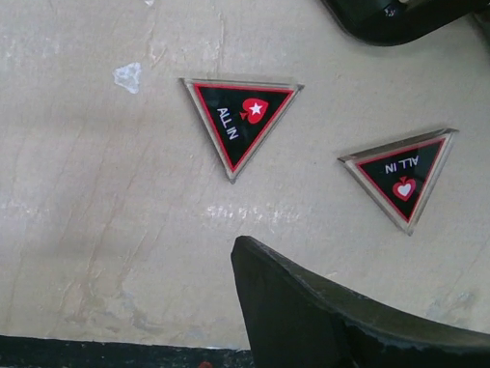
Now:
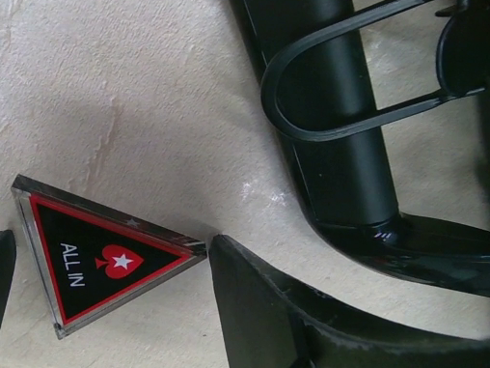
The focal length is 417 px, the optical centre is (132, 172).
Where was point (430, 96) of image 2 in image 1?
out of view
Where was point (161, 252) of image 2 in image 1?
[277, 93]
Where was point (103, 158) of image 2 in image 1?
[222, 52]
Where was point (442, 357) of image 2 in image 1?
on the gripper
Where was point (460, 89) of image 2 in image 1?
out of view
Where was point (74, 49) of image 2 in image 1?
out of view
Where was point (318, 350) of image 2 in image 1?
on the gripper
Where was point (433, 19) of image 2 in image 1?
out of view
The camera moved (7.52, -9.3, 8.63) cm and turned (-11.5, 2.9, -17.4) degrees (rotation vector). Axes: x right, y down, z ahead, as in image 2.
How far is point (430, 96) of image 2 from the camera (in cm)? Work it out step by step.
In image 1: out of view, so can't triangulate
Depth ≈ 9.7 cm
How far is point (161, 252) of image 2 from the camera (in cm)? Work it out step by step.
In image 1: (277, 93)
Lens distortion: small
With the camera's turn undone = (277, 93) rotated by (11.5, -2.9, 17.4) degrees = (291, 52)
Disparity in y = 52 - 252 = -200 px
Pixels from centre = 52 - 172 = -120 px
Depth = (focal length · move down - pixels from centre · move ahead) / disparity = (417 · (-9.3) - (-120) · 8.63) / (-200) = (-3878.1 - (-1035.6)) / (-200) = -2842.5 / (-200) = 14.2 cm
